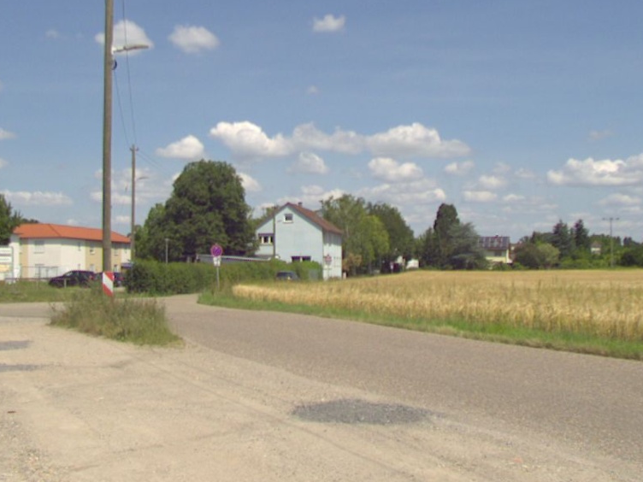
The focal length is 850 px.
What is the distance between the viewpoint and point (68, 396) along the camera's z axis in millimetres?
9791

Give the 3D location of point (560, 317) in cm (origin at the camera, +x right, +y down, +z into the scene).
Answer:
(441, 140, 1636)

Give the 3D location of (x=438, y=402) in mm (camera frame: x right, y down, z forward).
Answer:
(1200, 1642, 9069)

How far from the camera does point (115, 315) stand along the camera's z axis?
18.3 meters

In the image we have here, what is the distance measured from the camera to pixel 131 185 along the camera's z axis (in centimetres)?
5306

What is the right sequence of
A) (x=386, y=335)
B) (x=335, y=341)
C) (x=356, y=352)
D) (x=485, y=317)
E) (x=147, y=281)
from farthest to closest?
(x=147, y=281), (x=485, y=317), (x=386, y=335), (x=335, y=341), (x=356, y=352)

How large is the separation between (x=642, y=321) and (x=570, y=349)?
153cm

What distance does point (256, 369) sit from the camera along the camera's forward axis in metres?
12.0

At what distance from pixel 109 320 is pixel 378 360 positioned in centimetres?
738

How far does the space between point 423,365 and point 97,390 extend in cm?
440

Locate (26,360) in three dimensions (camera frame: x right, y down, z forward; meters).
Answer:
(-4.86, 1.91, 13.66)

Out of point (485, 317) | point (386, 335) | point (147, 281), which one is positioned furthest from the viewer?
point (147, 281)

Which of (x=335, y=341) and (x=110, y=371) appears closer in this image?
(x=110, y=371)

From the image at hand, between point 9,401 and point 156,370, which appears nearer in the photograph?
point 9,401

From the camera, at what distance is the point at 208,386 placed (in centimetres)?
1046

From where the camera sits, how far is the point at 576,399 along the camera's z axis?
893cm

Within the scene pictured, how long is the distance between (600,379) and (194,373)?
5231 mm

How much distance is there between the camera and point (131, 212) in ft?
174

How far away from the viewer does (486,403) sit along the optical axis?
886cm

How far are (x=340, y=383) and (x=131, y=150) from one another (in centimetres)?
4493

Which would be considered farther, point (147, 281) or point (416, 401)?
point (147, 281)

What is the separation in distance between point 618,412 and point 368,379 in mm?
3351

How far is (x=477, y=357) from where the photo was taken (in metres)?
12.6
